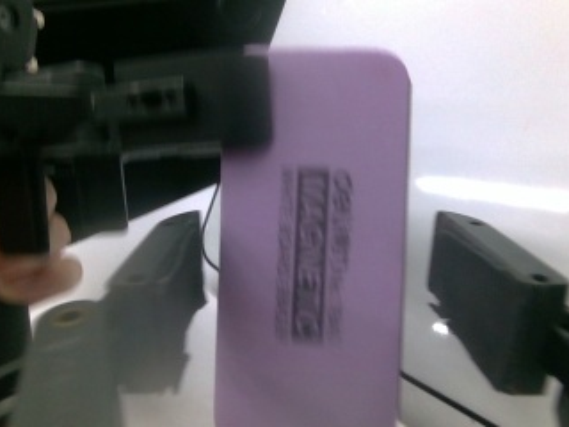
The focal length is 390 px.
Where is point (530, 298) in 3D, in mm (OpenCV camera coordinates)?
(53, 18, 83)

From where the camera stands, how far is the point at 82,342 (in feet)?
0.25

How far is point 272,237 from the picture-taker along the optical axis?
84 mm

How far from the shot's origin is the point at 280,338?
0.09 meters

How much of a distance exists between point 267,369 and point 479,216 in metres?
0.13

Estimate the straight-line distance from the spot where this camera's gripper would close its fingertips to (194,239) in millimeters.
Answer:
36

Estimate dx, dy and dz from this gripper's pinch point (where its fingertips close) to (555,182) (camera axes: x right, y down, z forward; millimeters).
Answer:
(103, -21, 45)

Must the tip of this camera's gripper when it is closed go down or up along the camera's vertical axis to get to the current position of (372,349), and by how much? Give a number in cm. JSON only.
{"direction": "down", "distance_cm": 2.6}

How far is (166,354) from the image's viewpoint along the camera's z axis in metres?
0.10

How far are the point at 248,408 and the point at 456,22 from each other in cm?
21.5

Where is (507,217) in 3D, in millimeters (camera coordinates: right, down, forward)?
(96, 2, 166)

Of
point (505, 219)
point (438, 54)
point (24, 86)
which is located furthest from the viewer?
point (438, 54)

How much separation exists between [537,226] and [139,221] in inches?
17.27

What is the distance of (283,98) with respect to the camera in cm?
8.3

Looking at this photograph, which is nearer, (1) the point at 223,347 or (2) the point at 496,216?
(1) the point at 223,347

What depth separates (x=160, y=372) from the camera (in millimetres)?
95

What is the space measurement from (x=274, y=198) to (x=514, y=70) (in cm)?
16.0

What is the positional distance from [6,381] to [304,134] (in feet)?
0.26

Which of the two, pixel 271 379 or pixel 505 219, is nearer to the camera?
pixel 271 379

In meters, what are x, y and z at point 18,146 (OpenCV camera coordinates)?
(-0.058, -0.015, 0.083)

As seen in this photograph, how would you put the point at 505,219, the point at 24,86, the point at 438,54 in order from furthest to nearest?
the point at 438,54, the point at 505,219, the point at 24,86

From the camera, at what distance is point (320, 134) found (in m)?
0.08

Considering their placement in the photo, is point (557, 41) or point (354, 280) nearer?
point (354, 280)

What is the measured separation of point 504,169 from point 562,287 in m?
0.10

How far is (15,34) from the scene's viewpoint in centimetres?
16.0

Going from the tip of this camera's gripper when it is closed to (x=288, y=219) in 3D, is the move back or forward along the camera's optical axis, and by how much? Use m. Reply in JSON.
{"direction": "back", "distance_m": 0.029}

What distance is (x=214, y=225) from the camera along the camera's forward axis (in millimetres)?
311
